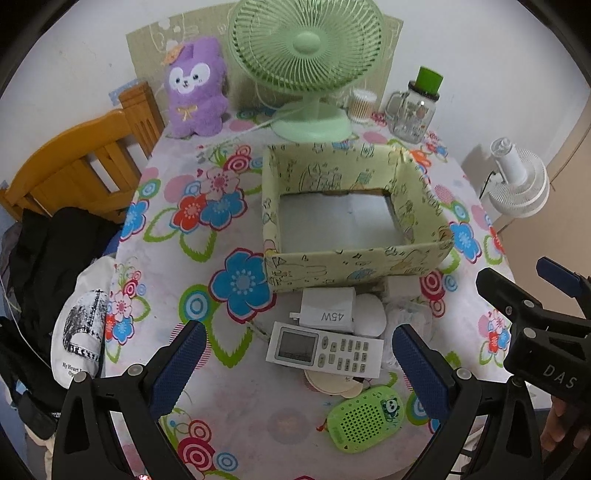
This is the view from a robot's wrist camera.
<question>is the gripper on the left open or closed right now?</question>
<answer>open</answer>
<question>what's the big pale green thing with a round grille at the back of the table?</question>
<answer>an electric fan</answer>
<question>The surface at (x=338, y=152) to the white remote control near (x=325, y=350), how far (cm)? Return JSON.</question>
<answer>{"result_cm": 23.4}</answer>
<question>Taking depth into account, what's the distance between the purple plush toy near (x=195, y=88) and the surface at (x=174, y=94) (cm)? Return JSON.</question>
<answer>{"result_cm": 4.9}</answer>
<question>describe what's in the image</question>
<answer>Robot grippers reach over a table with a flowery cloth holding a green fan, a purple plush toy, an empty patterned box, a glass jar and some small white gadgets.</answer>
